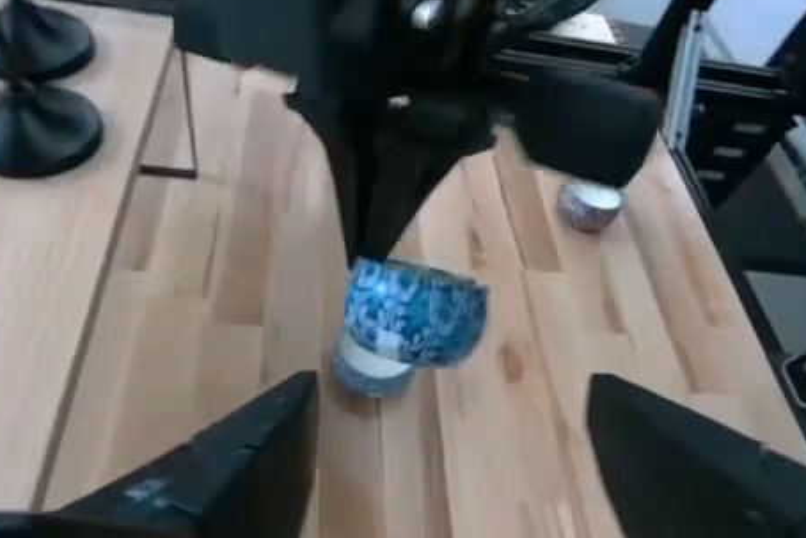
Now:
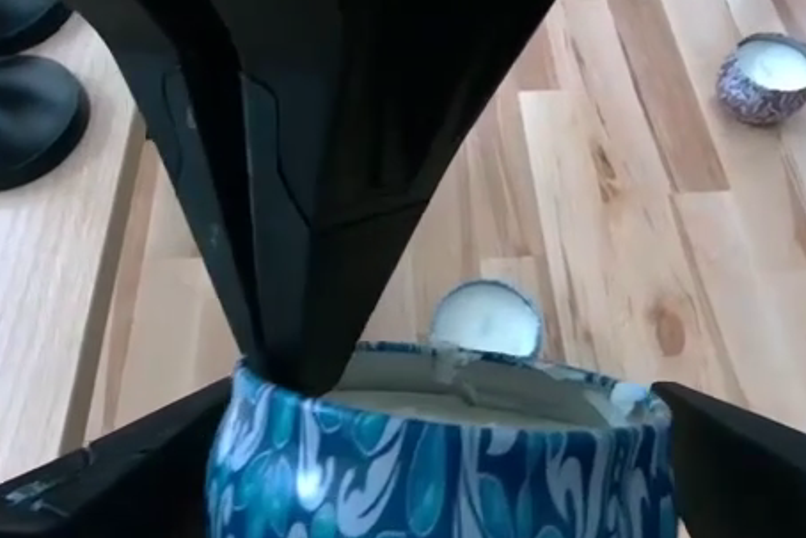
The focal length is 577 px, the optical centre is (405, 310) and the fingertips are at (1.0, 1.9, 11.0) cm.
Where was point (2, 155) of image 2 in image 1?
[32, 154]
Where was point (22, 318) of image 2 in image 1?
[42, 275]
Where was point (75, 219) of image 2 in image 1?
[88, 209]
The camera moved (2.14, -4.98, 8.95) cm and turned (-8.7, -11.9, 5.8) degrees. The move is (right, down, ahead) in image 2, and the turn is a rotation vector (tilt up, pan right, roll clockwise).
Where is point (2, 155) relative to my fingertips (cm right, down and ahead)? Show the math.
In image 1: (32, 154)
Lens distortion: small
Without the rotation = (32, 154) rotated by (8.7, 11.9, -5.8) degrees = (155, 109)
Parallax in x = 155 − 2 = 153 px
Pixels from centre = 155 − 405 = -250 px
Depth = (focal length × move right − pixels from centre × move ahead) / parallax = (577 × 2.14 − (-250) × 8.95) / 153 = (1234.78 − (-2237.5)) / 153 = 3472.28 / 153 = 22.7 cm
Right of the camera ≈ -16.1 cm
Down from the camera ≈ -6.2 cm
From the fingertips = (right, down, depth) − fingertips = (-16.1, -6.2, 22.7) − (1.0, 1.9, 11.0) = (-17.1, -8.1, 11.7) cm
Between the fingers? no
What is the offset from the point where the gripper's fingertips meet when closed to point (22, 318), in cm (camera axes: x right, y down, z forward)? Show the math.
In image 1: (42, 275)
Lens distortion: small
Without the rotation = (42, 275) rotated by (8.7, 11.9, -5.8) degrees = (182, 222)
Parallax in x = 182 − 22 = 160 px
Pixels from centre = 182 − 405 = -223 px
Depth = (focal length × move right − pixels from centre × move ahead) / parallax = (577 × 2.14 − (-223) × 8.95) / 160 = (1234.78 − (-1995.85)) / 160 = 3230.63 / 160 = 20.2 cm
Right of the camera ≈ -13.6 cm
Down from the camera ≈ 0.3 cm
From the fingertips = (right, down, depth) − fingertips = (-13.6, 0.3, 20.2) − (1.0, 1.9, 11.0) = (-14.6, -1.6, 9.2) cm
Between the fingers? no
